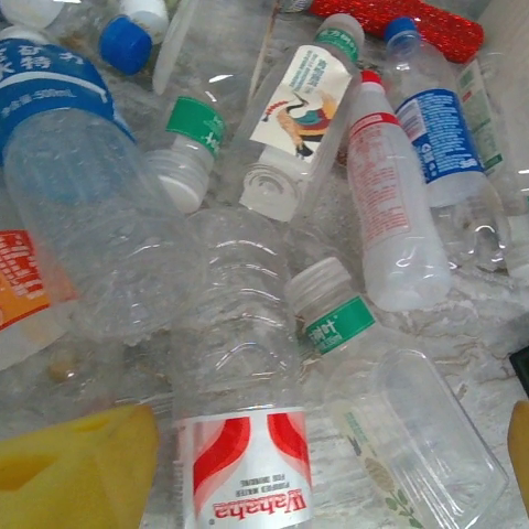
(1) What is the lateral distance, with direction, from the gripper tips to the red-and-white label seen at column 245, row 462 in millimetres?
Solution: left 36 millimetres
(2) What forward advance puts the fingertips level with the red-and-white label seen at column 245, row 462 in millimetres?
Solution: 59 millimetres
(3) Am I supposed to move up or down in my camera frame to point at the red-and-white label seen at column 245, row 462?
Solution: down
